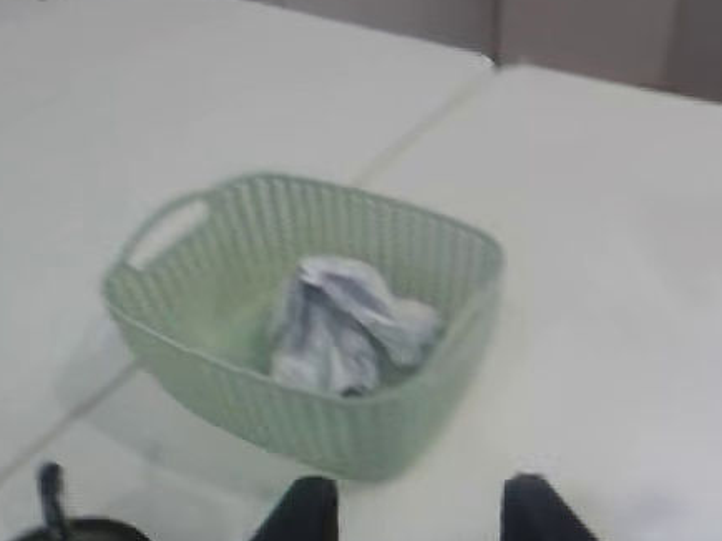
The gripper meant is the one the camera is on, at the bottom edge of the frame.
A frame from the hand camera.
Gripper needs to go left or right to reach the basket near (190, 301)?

left

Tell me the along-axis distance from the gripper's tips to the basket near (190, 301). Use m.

0.395

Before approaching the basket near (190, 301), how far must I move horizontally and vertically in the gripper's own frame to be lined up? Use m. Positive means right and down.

[-0.142, 0.106]

